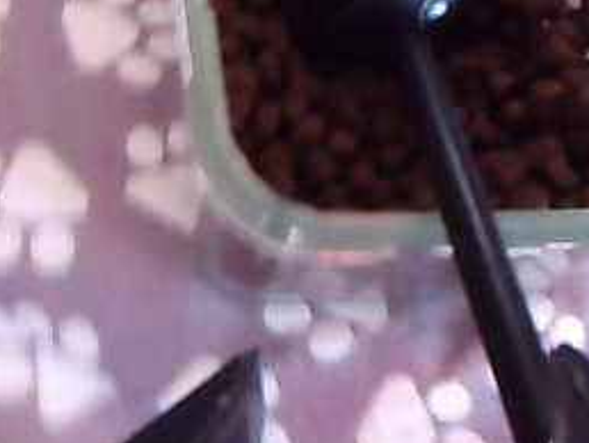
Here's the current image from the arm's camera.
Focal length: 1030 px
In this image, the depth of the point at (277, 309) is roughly 0.248 m.
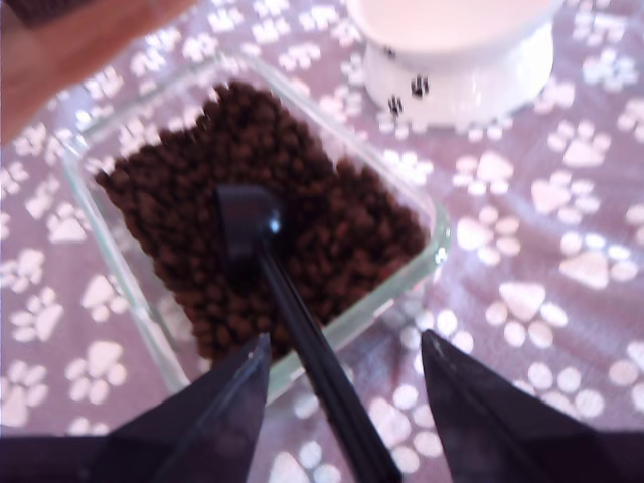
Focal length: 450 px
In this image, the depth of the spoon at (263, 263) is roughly 0.184 m.
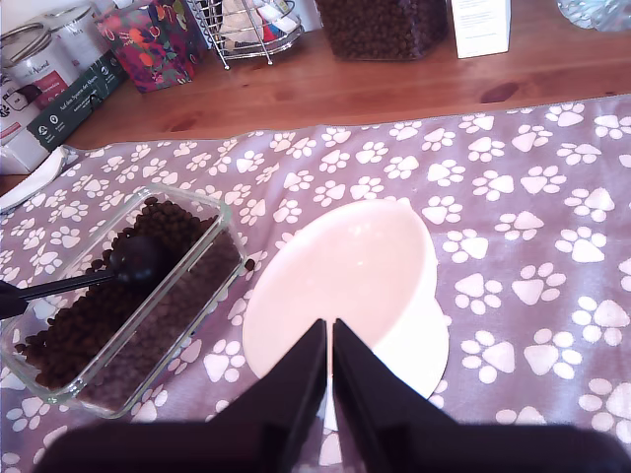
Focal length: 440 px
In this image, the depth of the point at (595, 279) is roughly 0.285 m.
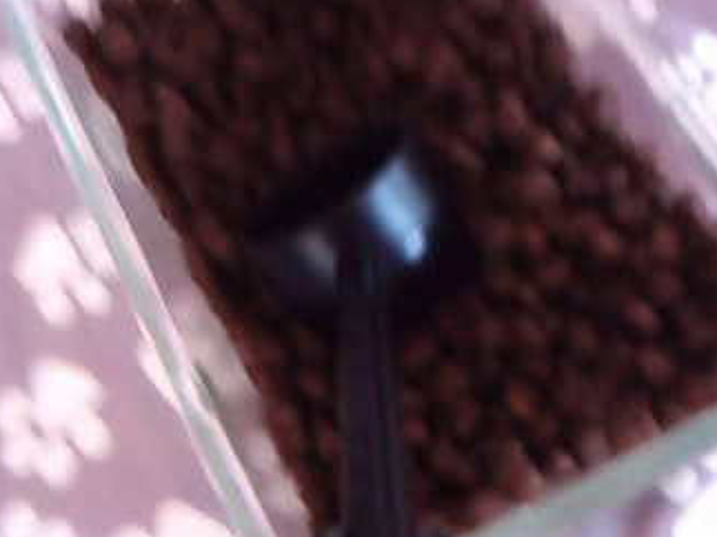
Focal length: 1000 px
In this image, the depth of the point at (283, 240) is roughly 0.209 m.
